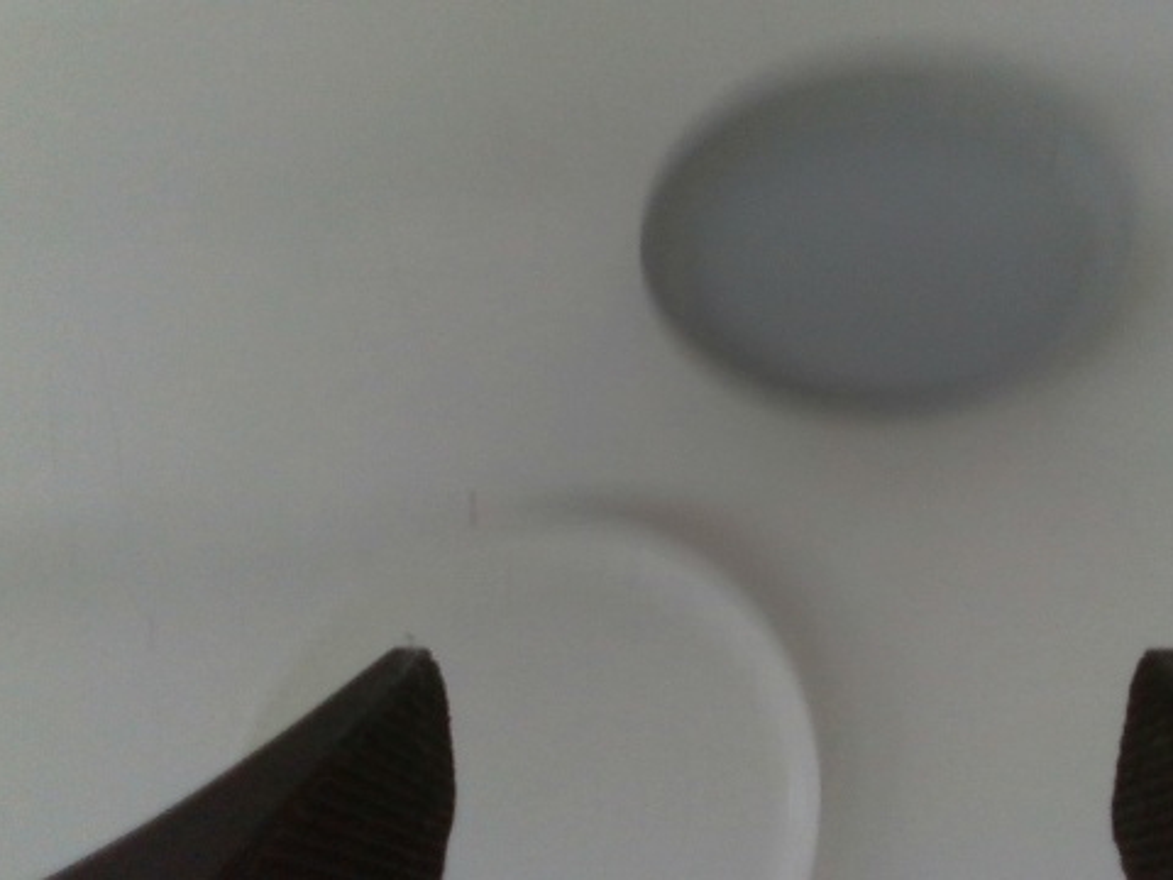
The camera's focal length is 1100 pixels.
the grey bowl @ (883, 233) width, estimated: 7.5 inches
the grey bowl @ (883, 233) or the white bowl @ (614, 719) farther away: the grey bowl
